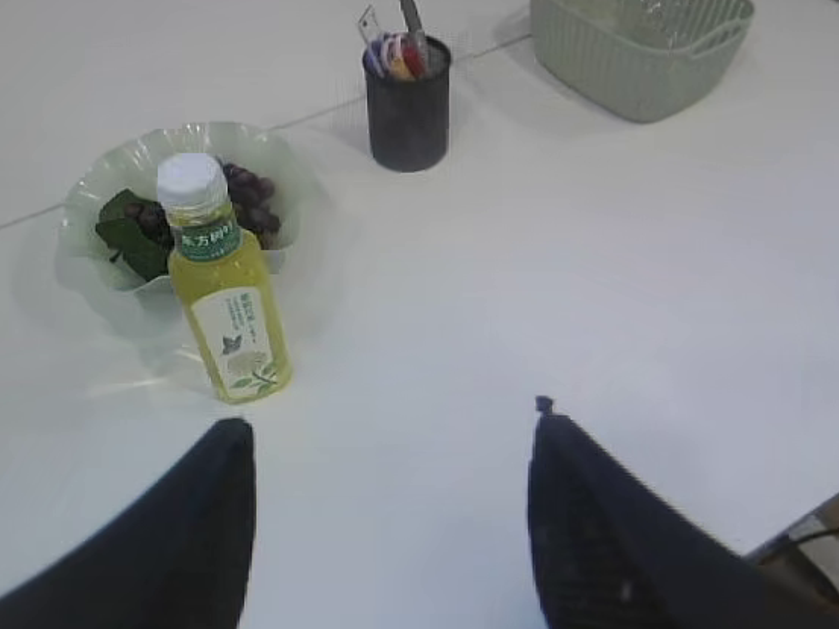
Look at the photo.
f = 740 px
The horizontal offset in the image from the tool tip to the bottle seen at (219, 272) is 10.5 cm left.
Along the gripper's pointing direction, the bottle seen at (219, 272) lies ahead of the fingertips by 34.0 cm.
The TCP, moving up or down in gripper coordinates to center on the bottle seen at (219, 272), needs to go 9.5 cm down.
